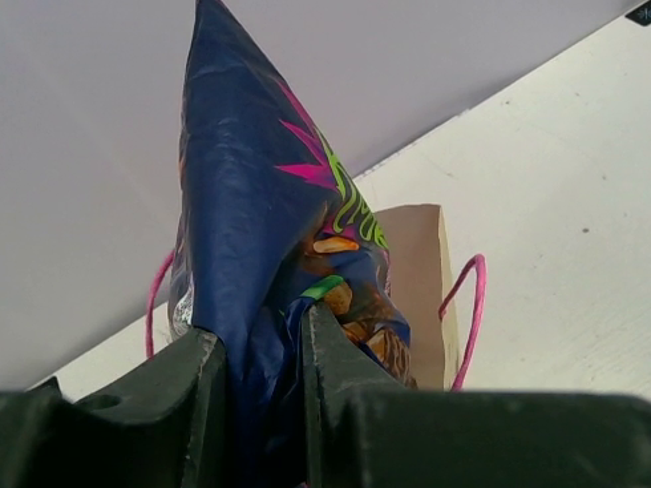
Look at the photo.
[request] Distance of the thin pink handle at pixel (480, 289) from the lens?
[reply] 55 centimeters
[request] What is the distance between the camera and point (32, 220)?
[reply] 47 centimeters
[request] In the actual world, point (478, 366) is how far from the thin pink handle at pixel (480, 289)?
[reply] 8 centimeters
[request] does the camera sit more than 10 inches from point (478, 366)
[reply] Yes
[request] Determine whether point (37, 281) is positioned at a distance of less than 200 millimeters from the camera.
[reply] No
